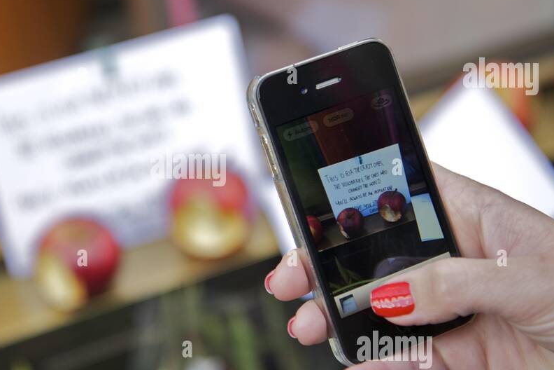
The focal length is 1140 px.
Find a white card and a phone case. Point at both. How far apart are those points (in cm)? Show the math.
White card: at (112, 133), depth ≈ 77.9 cm
Phone case: at (285, 191), depth ≈ 43.5 cm
Difference across the image ≈ 9.8 cm
Depth difference = 77.9 - 43.5 = 34.4 cm
Distance = √(difference across the image² + depth difference²) = √(9.8² + 34.4²) = 35.8 cm
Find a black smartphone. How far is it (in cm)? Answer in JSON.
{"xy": [352, 188], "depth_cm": 43.3}
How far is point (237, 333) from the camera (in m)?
0.730
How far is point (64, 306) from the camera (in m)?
0.735
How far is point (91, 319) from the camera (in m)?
0.745
